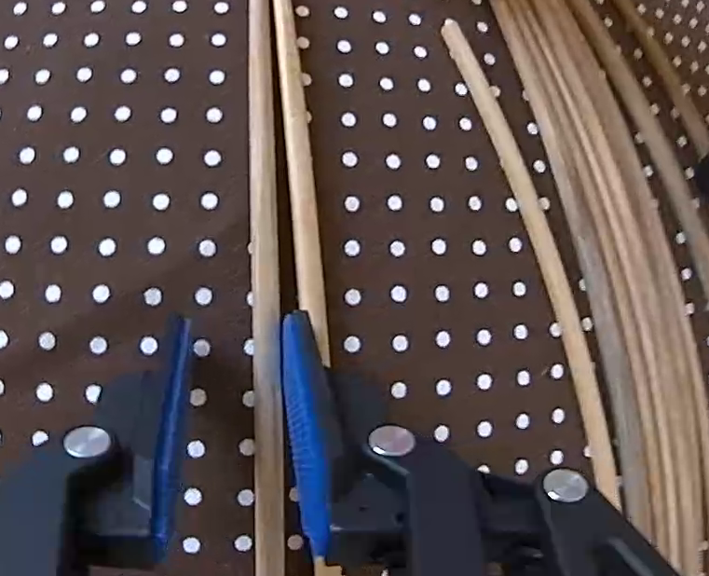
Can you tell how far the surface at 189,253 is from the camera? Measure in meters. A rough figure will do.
Around 0.13 meters.
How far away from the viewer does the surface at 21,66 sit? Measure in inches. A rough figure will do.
It's about 5 inches away.
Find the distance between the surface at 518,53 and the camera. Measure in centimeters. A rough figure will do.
The depth is 17 centimeters.
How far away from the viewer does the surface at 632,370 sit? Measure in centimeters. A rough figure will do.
16 centimeters from the camera.
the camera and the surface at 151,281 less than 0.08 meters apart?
no
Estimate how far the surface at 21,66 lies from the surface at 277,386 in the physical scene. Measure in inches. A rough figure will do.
Roughly 4 inches.
